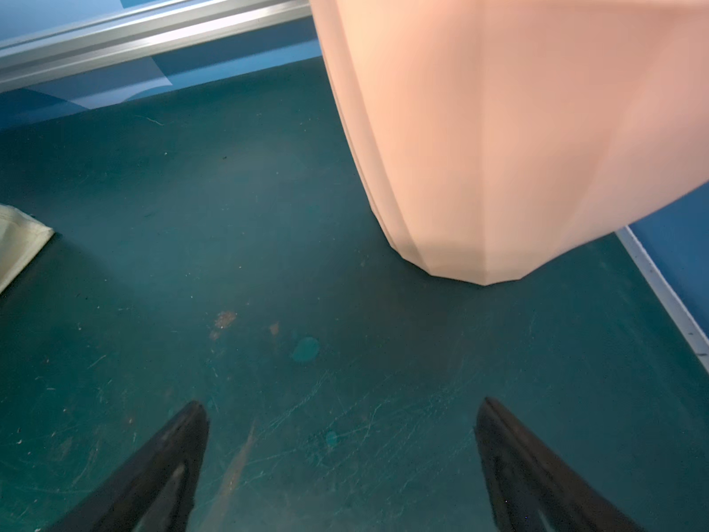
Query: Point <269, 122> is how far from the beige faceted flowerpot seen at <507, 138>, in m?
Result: 0.286 meters
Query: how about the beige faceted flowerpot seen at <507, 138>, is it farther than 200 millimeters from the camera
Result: no
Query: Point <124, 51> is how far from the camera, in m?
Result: 0.279 meters
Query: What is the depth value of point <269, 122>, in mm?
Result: 318 millimeters
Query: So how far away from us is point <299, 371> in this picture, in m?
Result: 0.208 meters
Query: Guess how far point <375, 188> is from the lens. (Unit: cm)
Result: 16.2 centimeters
